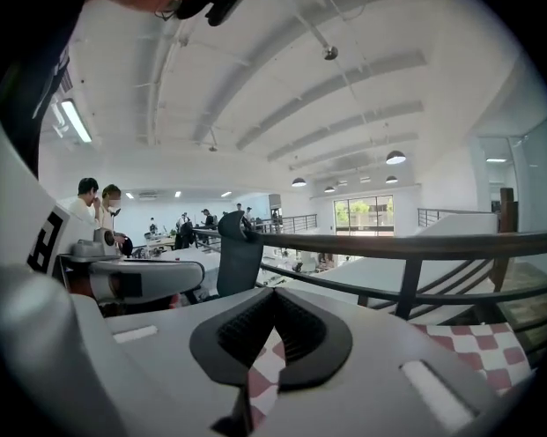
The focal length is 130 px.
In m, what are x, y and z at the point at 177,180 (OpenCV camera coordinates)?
(-2.846, -1.146, 3.397)

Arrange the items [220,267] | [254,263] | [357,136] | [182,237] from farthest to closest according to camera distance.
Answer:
[357,136] → [182,237] → [220,267] → [254,263]

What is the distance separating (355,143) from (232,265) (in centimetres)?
539.6

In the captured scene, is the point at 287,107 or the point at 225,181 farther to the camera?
the point at 225,181

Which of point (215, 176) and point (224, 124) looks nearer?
point (224, 124)

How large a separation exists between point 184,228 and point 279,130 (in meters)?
3.616

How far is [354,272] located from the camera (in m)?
1.667

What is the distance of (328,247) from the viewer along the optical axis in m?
0.529

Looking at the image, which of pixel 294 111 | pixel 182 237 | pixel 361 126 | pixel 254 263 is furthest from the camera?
pixel 361 126

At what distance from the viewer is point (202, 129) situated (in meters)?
2.897

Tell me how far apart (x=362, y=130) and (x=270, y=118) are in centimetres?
276.9

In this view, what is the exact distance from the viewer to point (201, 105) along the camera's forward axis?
83.39 inches

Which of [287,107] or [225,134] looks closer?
[287,107]

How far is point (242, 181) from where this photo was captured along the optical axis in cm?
459.7

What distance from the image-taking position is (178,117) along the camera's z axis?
2.240 m

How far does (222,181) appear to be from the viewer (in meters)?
4.185

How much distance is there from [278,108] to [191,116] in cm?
206.4

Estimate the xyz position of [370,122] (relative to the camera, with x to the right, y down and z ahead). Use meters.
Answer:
(2.551, -2.572, 2.610)

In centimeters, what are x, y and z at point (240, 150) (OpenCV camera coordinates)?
(-111.3, -233.1, 420.7)

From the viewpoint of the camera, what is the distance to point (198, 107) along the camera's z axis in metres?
2.173

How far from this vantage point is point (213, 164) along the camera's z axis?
400.3 cm

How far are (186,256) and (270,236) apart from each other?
3.980ft

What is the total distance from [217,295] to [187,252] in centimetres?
103.9
